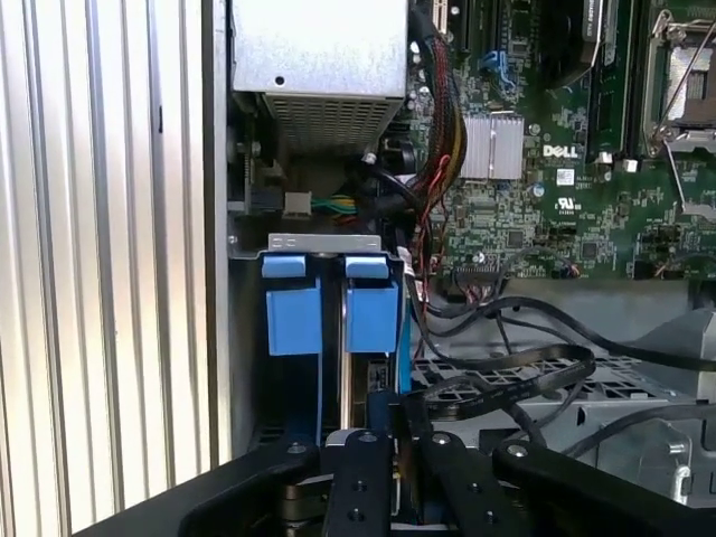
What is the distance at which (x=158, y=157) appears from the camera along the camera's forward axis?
12.18 inches

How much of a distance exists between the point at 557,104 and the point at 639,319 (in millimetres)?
182

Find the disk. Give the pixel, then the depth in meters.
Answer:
(360, 386), 0.187 meters

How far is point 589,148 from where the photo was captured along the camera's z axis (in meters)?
0.317

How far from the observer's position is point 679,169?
0.330 m

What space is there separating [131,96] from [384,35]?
0.223 m

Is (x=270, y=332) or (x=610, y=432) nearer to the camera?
(x=270, y=332)

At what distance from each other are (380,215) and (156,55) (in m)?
0.198

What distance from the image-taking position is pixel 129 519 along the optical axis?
7.6 centimetres

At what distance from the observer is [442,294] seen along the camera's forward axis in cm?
32.6

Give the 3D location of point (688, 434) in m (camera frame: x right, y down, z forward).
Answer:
(0.198, 0.096, 0.262)

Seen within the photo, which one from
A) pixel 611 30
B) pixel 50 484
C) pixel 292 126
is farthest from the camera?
pixel 50 484

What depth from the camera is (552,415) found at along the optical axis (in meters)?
0.253

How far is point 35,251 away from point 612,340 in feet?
1.427

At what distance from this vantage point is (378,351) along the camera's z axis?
0.181 m

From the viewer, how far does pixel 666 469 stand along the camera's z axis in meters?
0.204

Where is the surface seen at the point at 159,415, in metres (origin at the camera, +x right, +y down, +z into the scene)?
(-0.146, 0.104, 0.326)

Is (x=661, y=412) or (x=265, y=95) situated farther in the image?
(x=661, y=412)
